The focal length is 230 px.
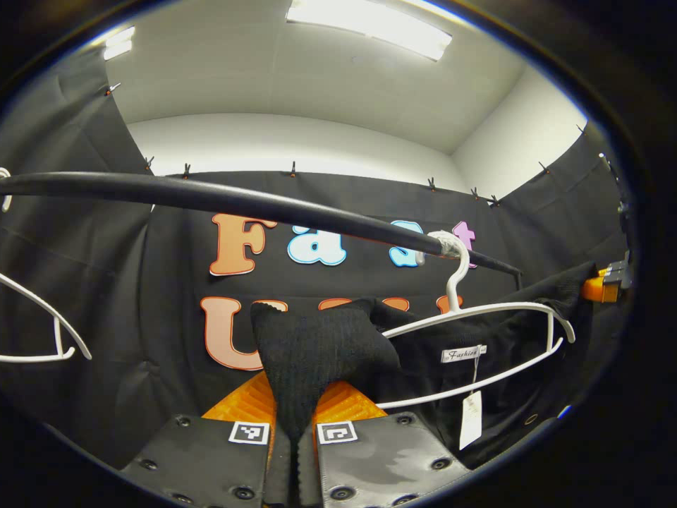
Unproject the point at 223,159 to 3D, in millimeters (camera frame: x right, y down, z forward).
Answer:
(-768, -765, 1290)

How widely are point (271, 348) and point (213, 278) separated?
0.774 m

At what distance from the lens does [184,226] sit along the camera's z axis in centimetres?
81.3

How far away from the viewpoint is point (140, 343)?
1.817 ft

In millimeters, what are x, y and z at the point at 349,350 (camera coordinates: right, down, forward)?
(8, 61, 117)

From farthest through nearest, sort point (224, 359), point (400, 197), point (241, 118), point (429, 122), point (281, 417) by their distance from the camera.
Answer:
1. point (429, 122)
2. point (241, 118)
3. point (400, 197)
4. point (224, 359)
5. point (281, 417)

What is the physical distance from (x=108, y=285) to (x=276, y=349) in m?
0.815

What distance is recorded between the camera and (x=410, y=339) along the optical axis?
17.2 cm

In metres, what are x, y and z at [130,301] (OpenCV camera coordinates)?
(-0.773, 0.212, 0.565)

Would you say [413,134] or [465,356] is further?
[413,134]

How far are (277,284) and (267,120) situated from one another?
169.8 centimetres

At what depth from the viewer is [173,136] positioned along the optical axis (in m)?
1.221

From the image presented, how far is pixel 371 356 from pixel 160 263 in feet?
3.158

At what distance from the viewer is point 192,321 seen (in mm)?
699

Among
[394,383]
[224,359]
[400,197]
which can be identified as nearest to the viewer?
[394,383]

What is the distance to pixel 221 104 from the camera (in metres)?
1.430

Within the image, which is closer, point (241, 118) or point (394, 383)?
point (394, 383)

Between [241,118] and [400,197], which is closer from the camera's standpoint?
[400,197]

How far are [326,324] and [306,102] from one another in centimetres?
223.6

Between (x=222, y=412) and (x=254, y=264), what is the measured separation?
774mm

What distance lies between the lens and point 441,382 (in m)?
0.151

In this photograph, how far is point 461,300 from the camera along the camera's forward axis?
87.1cm

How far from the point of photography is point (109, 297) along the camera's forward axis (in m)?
0.453
